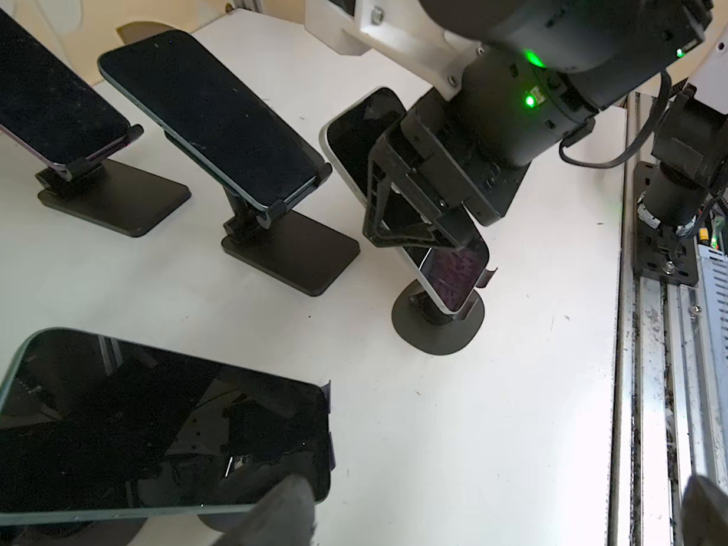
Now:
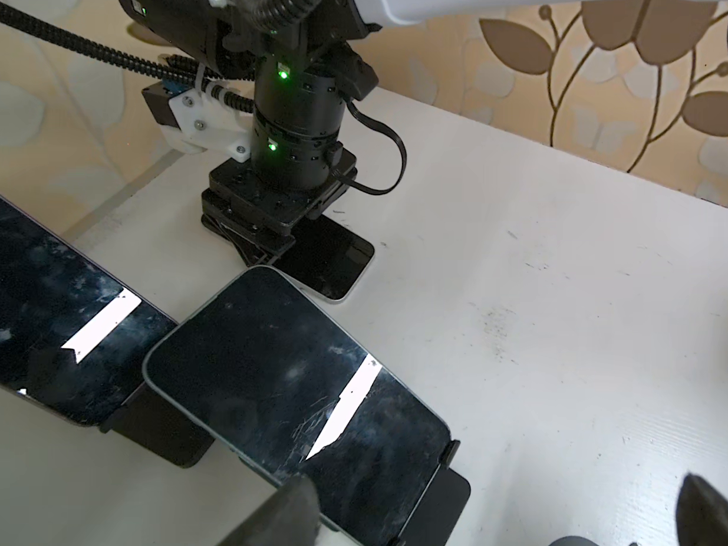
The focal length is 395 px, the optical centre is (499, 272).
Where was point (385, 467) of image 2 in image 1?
[271, 164]
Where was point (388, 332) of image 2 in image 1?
hidden
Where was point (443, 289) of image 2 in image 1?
hidden
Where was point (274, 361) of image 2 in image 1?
[188, 82]
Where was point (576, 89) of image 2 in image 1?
hidden
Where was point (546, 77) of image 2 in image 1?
hidden
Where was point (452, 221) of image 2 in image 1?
hidden
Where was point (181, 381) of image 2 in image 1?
[121, 74]
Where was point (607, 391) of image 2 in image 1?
hidden
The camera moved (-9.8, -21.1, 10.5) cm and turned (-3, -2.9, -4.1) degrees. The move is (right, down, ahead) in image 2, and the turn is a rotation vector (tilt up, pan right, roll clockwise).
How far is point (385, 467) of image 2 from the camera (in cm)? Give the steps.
In image 1: (271, 164)
Lens distortion: small, but non-square pixels can throw off triangulation
Depth ~ 21.6 cm
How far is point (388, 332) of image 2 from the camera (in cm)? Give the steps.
In image 1: hidden, so can't triangulate
Depth ~ 36.8 cm
